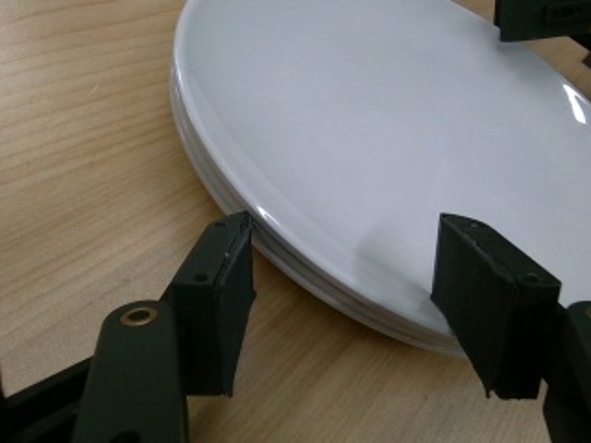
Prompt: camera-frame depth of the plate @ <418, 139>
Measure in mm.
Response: 184

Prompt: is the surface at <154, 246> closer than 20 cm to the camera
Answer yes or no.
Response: Yes

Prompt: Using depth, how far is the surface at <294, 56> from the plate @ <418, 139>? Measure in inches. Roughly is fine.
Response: 3

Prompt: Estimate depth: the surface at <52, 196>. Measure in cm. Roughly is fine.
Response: 12

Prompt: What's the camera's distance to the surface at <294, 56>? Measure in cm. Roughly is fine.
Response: 18

